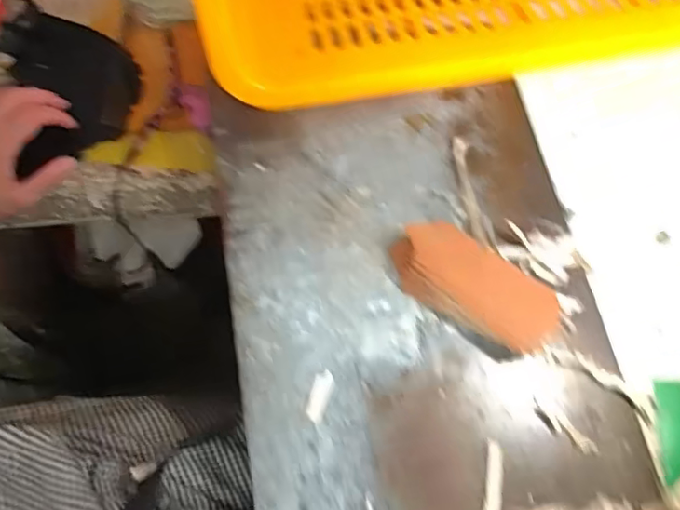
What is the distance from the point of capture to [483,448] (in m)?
0.369

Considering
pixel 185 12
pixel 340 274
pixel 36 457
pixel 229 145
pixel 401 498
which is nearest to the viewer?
pixel 36 457

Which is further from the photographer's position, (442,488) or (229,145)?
(229,145)

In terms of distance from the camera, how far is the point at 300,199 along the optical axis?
17.12 inches

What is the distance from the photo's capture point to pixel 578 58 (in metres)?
0.460

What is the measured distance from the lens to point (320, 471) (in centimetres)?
36.2

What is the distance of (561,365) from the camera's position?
0.384 m

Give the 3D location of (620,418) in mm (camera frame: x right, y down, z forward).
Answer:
(182, 106, 369)

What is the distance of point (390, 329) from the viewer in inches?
15.55

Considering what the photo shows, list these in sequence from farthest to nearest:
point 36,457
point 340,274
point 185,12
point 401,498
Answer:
1. point 185,12
2. point 340,274
3. point 401,498
4. point 36,457

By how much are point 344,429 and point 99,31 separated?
461 millimetres

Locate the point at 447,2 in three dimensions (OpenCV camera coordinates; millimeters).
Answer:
(94, -222, 499)

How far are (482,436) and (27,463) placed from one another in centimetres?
26.3

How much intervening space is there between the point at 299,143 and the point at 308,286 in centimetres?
11.9

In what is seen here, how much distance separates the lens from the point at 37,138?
0.492 metres

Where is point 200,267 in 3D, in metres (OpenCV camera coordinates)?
(-0.245, 0.022, 1.002)

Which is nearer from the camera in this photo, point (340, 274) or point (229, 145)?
point (340, 274)

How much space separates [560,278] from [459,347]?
0.088 metres

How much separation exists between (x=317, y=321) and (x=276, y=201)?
10.0 cm

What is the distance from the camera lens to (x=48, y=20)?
570mm

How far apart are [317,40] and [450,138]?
0.136m

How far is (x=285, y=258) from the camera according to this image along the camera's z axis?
0.419m

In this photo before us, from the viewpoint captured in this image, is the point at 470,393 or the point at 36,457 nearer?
the point at 36,457
